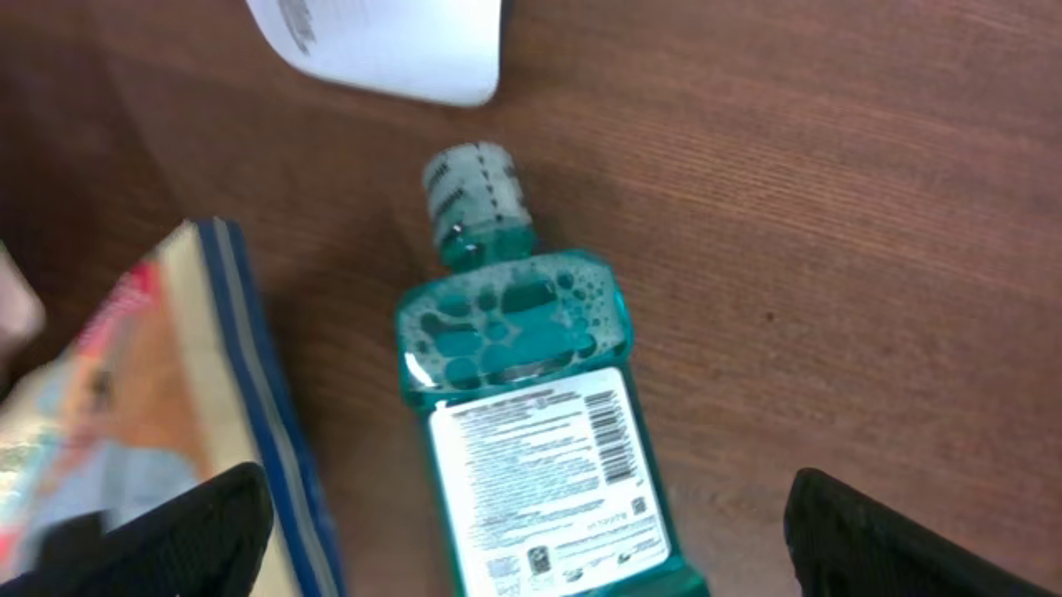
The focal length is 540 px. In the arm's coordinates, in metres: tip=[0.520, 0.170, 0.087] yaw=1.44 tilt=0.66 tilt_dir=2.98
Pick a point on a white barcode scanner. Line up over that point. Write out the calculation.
White barcode scanner: at (415, 48)
Spot straight below the gripper: (521, 469)
Offset right in the image: about -0.037 m
Offset up in the image: about 0.137 m
Image right, in the arm's axes = (cos(yaw), sin(yaw)) = (cos(1.44), sin(1.44)) = (0.130, 0.991)
Image up, in the arm's axes = (-sin(yaw), cos(yaw)) = (-0.991, 0.130)
Move = offset right * image right + offset up * image up = -0.037 * (0.130, 0.991) + 0.137 * (-0.991, 0.130) = (-0.141, -0.019) m
New position = tip + move = (0.520, 0.170) + (-0.141, -0.019) = (0.379, 0.151) m
Length of the move = sqrt((-0.141)^2 + (-0.019)^2) = 0.142 m
Already lined up (within 0.02 m)? 0.142 >= 0.02, so no
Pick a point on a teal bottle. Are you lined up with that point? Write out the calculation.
Teal bottle: at (515, 330)
Spot straight below the gripper: (521, 469)
Offset right in the image: about -0.002 m
Offset up in the image: about 0.039 m
Image right, in the arm's axes = (cos(yaw), sin(yaw)) = (cos(1.44), sin(1.44)) = (0.130, 0.991)
Image up, in the arm's axes = (-sin(yaw), cos(yaw)) = (-0.991, 0.130)
Move = offset right * image right + offset up * image up = -0.002 * (0.130, 0.991) + 0.039 * (-0.991, 0.130) = (-0.039, 0.003) m
New position = tip + move = (0.520, 0.170) + (-0.039, 0.003) = (0.481, 0.173) m
Length of the move = sqrt((-0.039)^2 + 0.003^2) = 0.039 m
Lined up (within 0.02 m)? 0.039 >= 0.02, so no
